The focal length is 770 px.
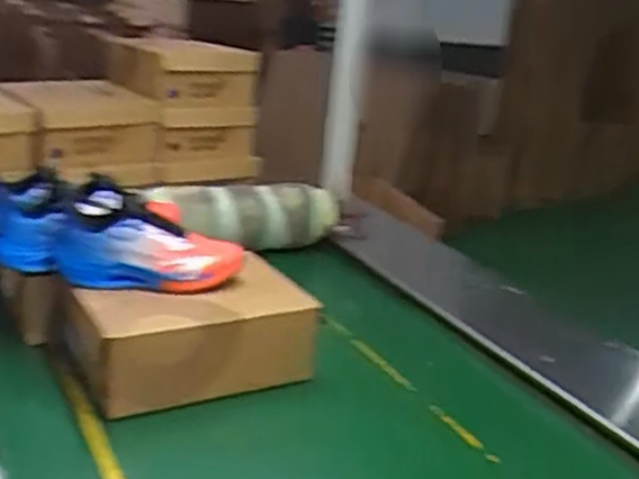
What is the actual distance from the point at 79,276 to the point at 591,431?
786 mm

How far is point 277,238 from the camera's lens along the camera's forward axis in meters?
1.657

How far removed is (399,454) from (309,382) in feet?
0.549

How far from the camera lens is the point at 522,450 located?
3.712 ft

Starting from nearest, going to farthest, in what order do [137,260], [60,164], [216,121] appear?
[137,260] < [60,164] < [216,121]

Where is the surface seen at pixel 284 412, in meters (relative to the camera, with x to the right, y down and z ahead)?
(-0.052, 0.252, 1.126)

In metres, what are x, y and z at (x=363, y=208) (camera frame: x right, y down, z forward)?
(0.105, -0.073, 1.827)

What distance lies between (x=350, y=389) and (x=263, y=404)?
0.133 metres

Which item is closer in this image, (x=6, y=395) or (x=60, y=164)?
(x=6, y=395)

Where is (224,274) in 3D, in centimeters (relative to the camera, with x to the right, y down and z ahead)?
(-14.1, 5.3, 114.7)

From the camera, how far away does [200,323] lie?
105.2 centimetres

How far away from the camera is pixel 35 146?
57.82 inches

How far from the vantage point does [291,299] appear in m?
1.129

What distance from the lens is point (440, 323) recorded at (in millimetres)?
1413

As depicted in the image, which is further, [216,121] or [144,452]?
[216,121]

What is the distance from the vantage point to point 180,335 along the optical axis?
1.031 metres

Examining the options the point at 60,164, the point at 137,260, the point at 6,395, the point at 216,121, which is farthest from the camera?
the point at 216,121

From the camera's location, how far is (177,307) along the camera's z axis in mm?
1085

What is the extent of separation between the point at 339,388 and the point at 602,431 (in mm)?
390

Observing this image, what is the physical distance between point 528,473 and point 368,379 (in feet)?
0.872

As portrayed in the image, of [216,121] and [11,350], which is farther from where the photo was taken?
[216,121]

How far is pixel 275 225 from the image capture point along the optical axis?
1664mm

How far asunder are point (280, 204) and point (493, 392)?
634 millimetres
